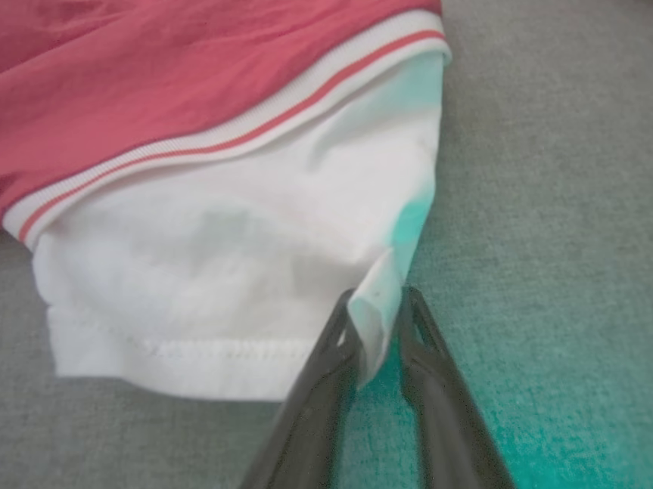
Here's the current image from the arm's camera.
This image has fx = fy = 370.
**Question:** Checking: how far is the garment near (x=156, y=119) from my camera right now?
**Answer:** Approx. 6 inches

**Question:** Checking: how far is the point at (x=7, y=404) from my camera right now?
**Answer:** Approx. 4 inches

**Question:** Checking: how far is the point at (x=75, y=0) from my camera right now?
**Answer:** Approx. 9 inches

